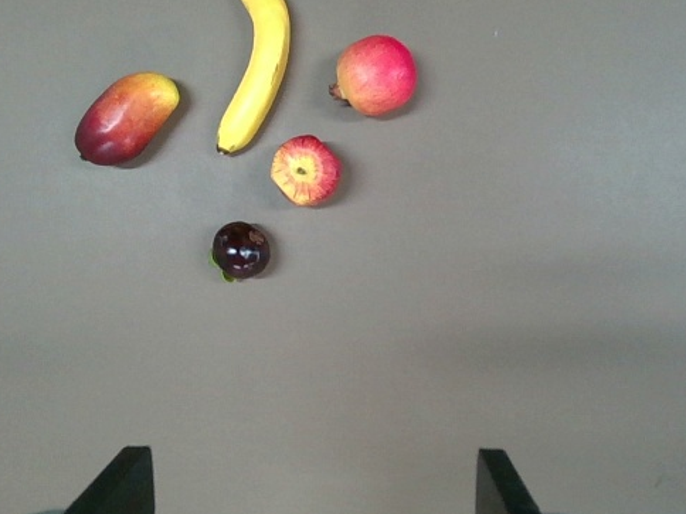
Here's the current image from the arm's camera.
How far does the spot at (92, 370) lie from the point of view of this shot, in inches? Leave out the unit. 25.1
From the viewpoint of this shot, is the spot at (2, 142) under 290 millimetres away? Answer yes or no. no
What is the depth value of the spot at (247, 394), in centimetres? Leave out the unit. 62.8
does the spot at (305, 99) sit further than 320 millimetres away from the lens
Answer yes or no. yes
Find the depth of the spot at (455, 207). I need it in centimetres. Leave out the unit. 59.4
